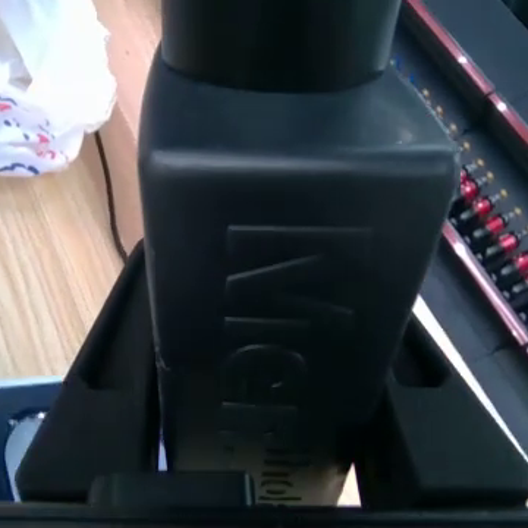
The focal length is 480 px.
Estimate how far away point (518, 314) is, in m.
1.746
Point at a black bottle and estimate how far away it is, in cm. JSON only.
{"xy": [297, 144], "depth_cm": 5.1}
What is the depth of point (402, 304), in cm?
6.2
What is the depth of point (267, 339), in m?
0.067
